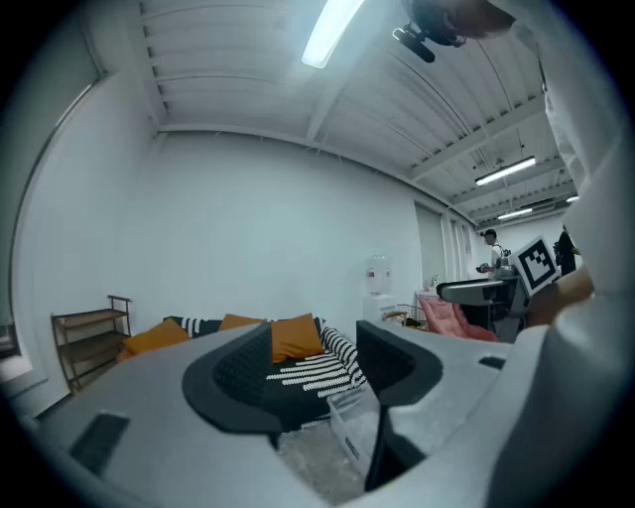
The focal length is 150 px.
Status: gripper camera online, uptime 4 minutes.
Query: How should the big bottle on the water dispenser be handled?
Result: Keep it upright and grip it firmly.
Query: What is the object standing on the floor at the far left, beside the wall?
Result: It is a small wooden rack with several shelves.
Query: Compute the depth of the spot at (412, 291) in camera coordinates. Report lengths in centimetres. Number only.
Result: 213
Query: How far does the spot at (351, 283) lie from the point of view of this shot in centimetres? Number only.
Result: 177
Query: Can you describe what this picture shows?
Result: A fisheye view past a gripper's jaws shows a white-walled room with a seating area, some furniture and equipment, and people off to the right.
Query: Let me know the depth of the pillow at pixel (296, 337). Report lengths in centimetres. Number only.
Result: 114
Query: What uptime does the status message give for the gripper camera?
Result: The gripper camera's uptime is 4 minutes.
